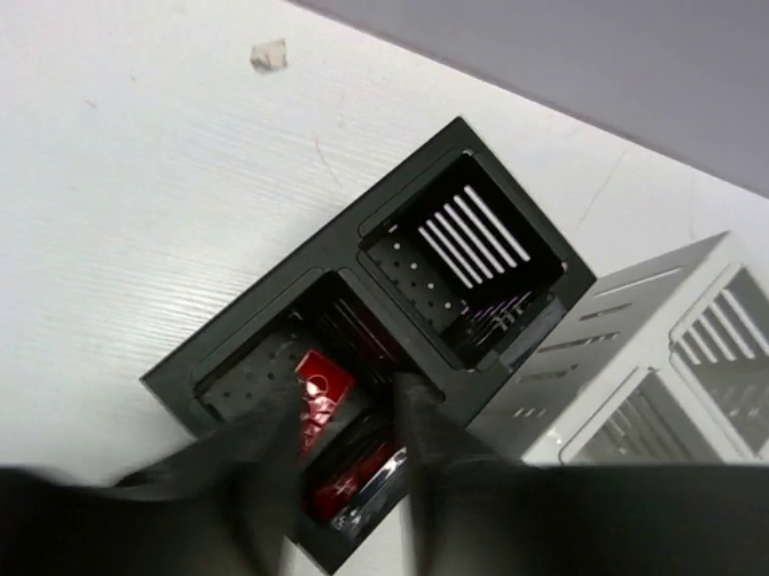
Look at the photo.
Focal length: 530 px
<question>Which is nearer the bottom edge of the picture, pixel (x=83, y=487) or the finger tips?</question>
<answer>Pixel (x=83, y=487).</answer>
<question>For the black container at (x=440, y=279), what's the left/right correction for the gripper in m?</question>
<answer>Right: 0.052m.</answer>
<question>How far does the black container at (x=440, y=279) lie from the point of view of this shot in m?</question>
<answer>0.353m.</answer>
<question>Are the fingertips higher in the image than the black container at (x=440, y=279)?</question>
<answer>No.</answer>
